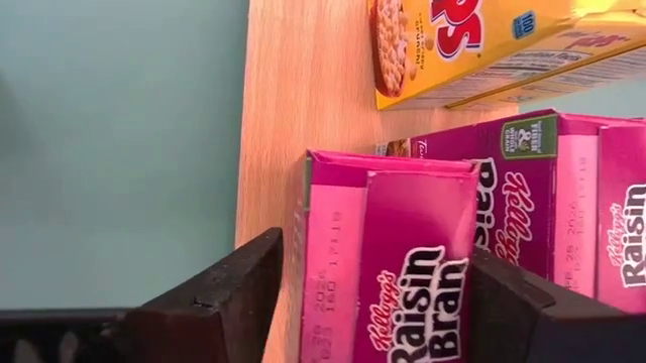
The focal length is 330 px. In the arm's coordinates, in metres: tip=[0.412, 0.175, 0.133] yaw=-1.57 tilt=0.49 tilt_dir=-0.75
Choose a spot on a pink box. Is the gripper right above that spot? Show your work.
Pink box: at (389, 267)
Going straight down, the gripper lands at: (356, 241)
Gap right in the picture ~ -0.007 m (as if seen from straight overhead; perspective puts the point's pixel right of the landing spot)
Gap up in the picture ~ 0.000 m
Picture right, in the arm's axes = (cos(yaw), sin(yaw)) = (cos(-1.57), sin(-1.57)) = (0.001, -1.000)
Picture up, in the arm's axes = (-sin(yaw), cos(yaw)) = (1.000, 0.001)
Move = gap right * picture right + gap up * picture up = -0.007 * (0.001, -1.000) + 0.000 * (1.000, 0.001) = (0.000, 0.007) m
Goal = tip + move = (0.412, 0.175) + (0.000, 0.007) = (0.412, 0.182) m
Length of the move = sqrt(0.000**2 + 0.007**2) = 0.007 m
Lined up (within 0.02 m)? 0.007 < 0.02, so yes
